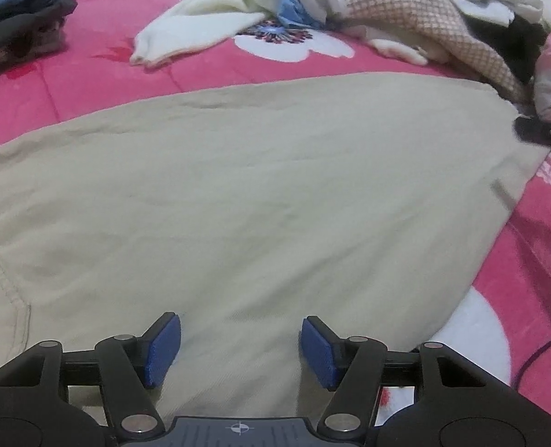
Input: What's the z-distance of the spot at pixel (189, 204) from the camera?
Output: ~19.5 centimetres
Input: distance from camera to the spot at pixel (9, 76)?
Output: ~30.0 centimetres
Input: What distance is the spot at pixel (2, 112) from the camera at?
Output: ~25.1 centimetres
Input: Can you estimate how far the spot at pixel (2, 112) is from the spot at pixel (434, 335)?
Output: ~41.2 centimetres
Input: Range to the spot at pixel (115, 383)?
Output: ~6.9 centimetres
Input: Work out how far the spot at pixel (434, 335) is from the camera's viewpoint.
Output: ~17.8 centimetres
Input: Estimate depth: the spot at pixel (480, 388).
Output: ~6.5 centimetres
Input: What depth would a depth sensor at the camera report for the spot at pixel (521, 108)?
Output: ~48.2 centimetres
